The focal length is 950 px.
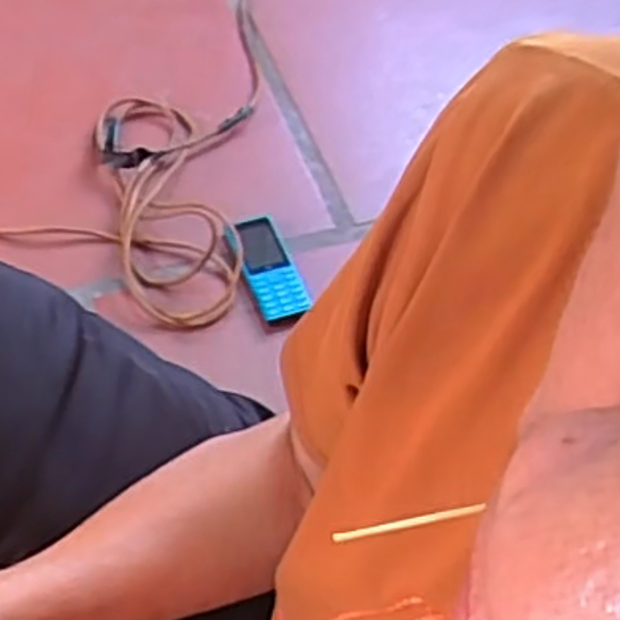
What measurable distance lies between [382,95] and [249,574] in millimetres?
785

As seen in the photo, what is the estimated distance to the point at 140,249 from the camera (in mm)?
965

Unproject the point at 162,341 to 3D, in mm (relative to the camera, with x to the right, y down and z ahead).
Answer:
(-142, 31, 911)

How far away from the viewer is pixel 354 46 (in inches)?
46.74

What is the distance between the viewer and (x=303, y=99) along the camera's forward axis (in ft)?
3.695

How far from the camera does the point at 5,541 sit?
1.444 feet

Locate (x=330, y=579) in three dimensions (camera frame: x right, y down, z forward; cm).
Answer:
(0.7, 9.8, 34.5)

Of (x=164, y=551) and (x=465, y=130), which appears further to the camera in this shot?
(x=164, y=551)

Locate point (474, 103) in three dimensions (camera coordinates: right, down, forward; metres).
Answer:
(0.046, -0.058, 0.278)

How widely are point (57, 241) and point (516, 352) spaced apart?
2.483 feet

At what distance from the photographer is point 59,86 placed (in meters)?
1.062

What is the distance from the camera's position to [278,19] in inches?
47.10

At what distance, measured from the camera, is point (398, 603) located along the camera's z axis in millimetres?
311

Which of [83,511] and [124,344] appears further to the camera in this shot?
[124,344]

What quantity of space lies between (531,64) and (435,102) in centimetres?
89.4

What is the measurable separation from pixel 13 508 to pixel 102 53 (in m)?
0.771

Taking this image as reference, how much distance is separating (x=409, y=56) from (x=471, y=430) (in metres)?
0.968

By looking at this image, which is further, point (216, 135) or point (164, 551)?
point (216, 135)

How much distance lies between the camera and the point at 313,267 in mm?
999

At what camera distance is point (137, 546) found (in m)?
0.433

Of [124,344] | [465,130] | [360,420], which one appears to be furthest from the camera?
[124,344]

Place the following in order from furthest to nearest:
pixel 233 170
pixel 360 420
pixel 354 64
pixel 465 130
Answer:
pixel 354 64 → pixel 233 170 → pixel 360 420 → pixel 465 130

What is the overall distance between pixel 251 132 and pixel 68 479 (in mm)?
690
